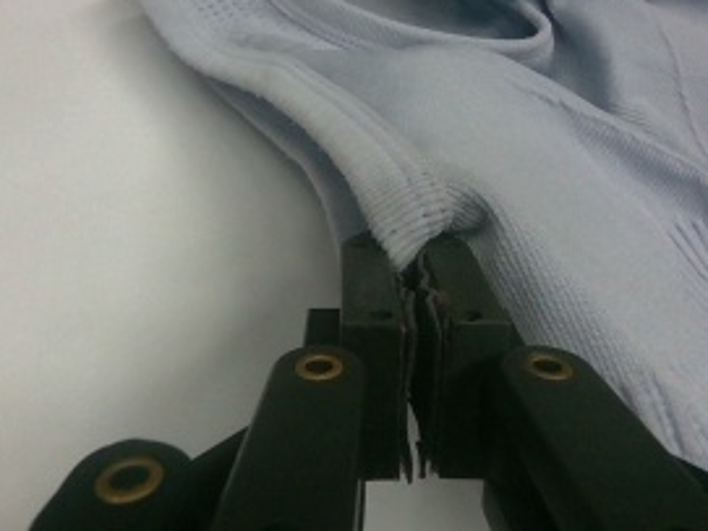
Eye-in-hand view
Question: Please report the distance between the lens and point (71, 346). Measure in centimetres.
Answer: approximately 15.5 cm

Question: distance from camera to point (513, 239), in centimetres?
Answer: approximately 12.9 cm

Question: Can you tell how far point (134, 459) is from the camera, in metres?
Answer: approximately 0.062 m

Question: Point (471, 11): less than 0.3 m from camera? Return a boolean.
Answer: true

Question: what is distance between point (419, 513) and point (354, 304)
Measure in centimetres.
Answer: approximately 8.3 cm

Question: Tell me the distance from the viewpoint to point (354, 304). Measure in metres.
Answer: approximately 0.087 m

